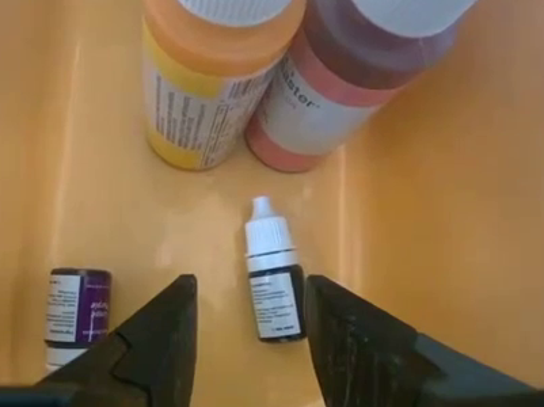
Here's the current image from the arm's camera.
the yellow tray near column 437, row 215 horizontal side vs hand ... Right.
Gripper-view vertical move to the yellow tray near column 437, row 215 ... Up.
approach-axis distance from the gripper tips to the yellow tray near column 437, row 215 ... 3.7 cm.
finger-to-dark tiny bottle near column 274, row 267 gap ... 3.9 cm.
